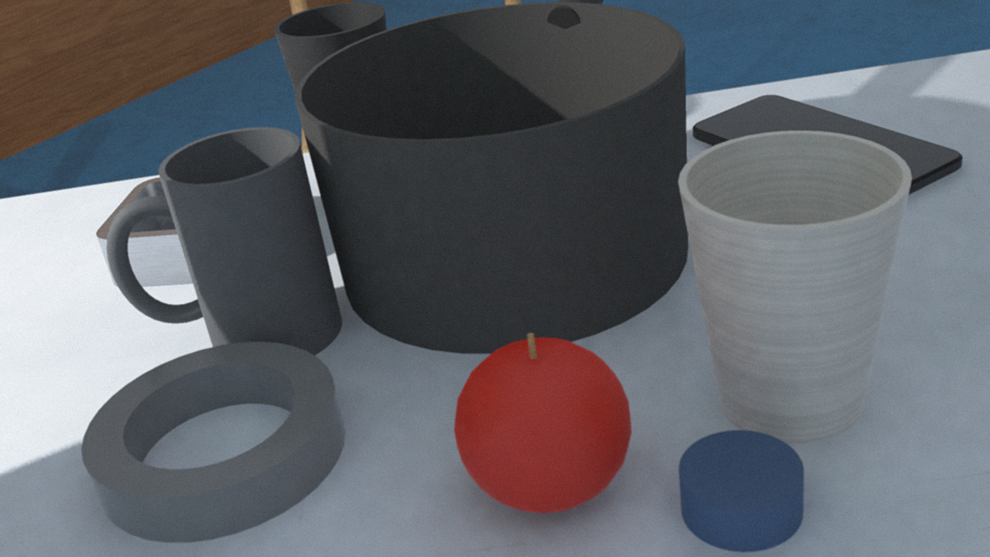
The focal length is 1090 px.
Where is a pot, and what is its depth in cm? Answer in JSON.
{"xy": [506, 199], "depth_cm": 49.0}
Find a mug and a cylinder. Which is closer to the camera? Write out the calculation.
Mug: pixel (240, 241), depth ≈ 51.3 cm
Cylinder: pixel (742, 490), depth ≈ 40.0 cm
Depths: 40.0 < 51.3
Answer: cylinder
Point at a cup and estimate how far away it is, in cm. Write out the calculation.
Location: (795, 278)
Edge pixels: (694, 263), (885, 303)
Apparent span = √((885 - 694)² + (303 - 263)²) = 195 px
Actual span ≈ 7.4 cm
Distance = focal length · actual span / apparent span = 1090 · 7.4 / 195 = 41.4 cm
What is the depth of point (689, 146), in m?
0.72
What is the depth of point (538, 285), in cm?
51.6
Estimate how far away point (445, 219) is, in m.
0.50
